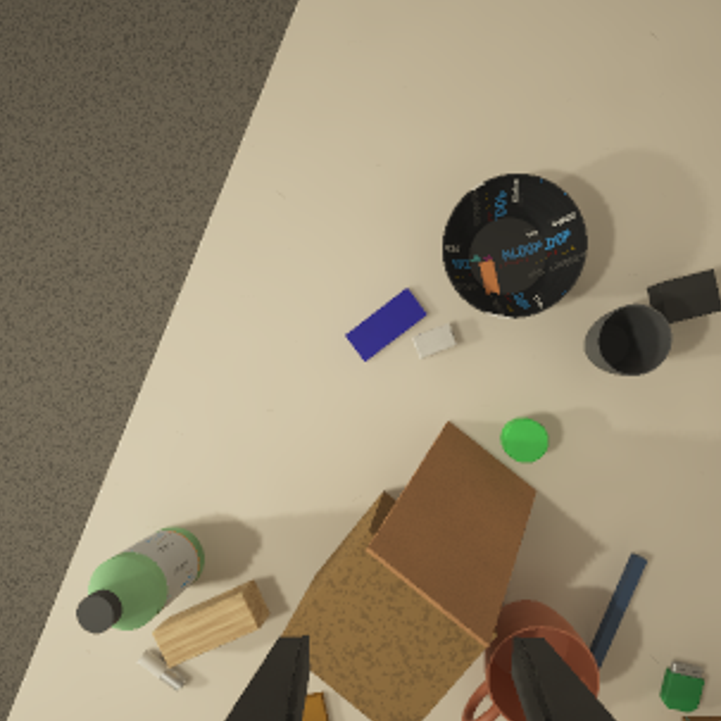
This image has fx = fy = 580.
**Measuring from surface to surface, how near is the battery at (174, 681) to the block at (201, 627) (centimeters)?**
approximately 2.0 centimeters

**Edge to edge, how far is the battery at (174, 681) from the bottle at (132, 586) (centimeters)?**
approximately 6.7 centimeters

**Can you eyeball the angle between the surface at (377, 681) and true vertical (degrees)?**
approximately 90 deg

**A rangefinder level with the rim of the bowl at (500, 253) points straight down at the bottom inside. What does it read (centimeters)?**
approximately 4.0 centimeters

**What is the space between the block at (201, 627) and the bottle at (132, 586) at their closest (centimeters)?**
approximately 2.0 centimeters

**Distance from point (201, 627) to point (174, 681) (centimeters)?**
approximately 8.2 centimeters

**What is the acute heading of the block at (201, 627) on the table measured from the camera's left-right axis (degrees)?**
approximately 26 deg

